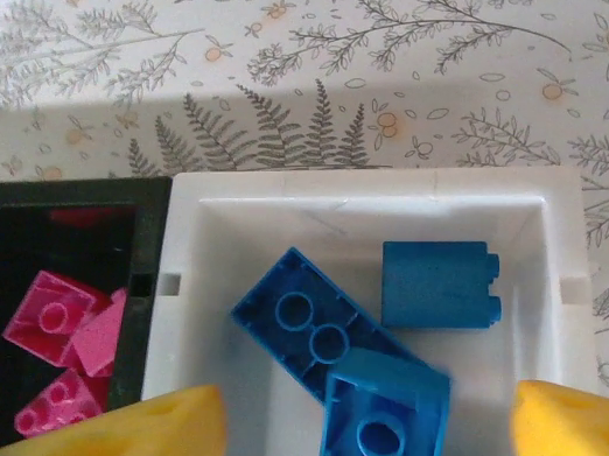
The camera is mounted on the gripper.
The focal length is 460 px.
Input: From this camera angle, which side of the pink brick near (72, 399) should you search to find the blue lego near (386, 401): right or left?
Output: right
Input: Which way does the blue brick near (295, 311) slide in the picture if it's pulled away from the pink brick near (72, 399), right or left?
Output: right
